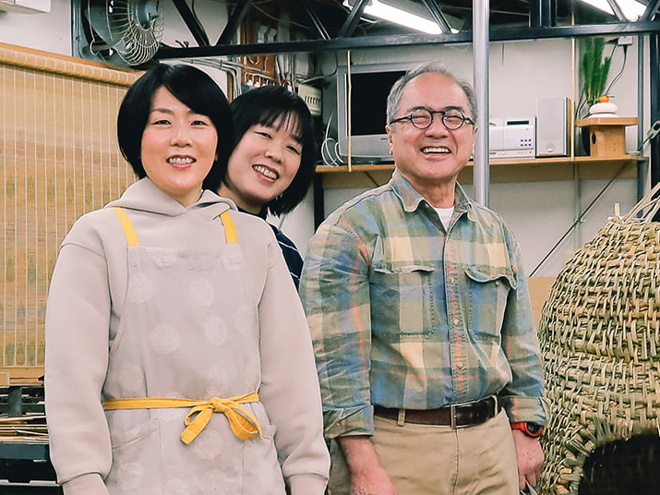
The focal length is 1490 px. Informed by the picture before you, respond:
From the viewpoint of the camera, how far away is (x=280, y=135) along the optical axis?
3847mm

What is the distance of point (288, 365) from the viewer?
3165mm

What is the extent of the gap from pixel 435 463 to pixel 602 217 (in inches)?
293

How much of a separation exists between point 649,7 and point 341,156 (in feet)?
12.1

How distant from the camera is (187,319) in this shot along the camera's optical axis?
301 centimetres

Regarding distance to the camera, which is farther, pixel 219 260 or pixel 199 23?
pixel 199 23

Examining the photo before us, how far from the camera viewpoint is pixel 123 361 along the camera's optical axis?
2973 mm

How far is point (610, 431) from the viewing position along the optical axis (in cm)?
379

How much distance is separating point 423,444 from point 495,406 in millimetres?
260

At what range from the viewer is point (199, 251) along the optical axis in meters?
3.07

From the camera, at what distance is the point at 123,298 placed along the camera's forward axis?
9.77 feet

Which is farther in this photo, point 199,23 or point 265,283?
point 199,23

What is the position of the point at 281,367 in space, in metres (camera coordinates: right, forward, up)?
(-0.10, 3.16, -0.25)

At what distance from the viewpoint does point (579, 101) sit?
34.6 feet

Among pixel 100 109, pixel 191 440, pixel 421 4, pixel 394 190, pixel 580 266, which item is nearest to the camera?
pixel 191 440

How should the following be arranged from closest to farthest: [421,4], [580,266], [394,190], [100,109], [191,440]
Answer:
[191,440] → [394,190] → [580,266] → [100,109] → [421,4]

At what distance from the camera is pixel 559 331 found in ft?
13.5

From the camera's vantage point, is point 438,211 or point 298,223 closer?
point 438,211

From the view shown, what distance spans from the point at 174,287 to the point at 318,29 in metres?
8.55

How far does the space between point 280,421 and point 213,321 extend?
282mm

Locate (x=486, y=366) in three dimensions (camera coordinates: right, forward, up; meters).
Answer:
(0.36, 3.43, -0.28)

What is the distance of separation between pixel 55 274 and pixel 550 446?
1.49 meters

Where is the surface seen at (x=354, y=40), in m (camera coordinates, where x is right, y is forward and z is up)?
(0.15, 8.46, 1.15)
